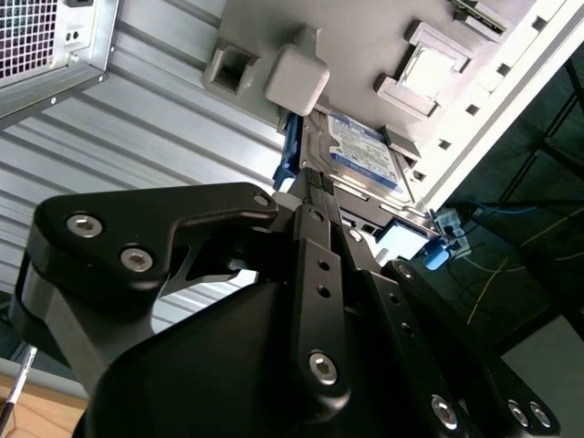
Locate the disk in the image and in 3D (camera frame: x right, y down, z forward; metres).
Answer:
[365,151], at (0.057, -0.051, 0.278)

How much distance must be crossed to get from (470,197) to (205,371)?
142.0cm

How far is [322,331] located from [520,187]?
143.1 cm

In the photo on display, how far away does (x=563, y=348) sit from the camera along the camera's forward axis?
147.0cm

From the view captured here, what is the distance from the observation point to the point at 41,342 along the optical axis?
3.23 inches

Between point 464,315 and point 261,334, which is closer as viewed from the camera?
point 261,334

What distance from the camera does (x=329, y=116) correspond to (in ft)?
1.00

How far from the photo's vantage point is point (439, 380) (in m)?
0.07

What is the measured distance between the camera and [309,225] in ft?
0.39

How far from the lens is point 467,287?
1.54 m

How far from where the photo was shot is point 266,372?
67mm

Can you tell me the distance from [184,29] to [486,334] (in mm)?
1845

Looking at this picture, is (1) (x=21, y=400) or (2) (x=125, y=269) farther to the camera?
(1) (x=21, y=400)

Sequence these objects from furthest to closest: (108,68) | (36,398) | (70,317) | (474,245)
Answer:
(474,245)
(36,398)
(108,68)
(70,317)

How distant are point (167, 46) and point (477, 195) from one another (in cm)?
126.2

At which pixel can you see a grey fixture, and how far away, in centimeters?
[365,46], 30.6 centimeters

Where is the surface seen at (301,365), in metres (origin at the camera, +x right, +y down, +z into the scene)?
(0.002, 0.026, 0.063)

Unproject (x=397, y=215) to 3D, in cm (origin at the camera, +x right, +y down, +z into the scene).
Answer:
(6.6, -0.1, 22.3)

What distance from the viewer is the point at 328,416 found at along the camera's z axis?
6.1 centimetres
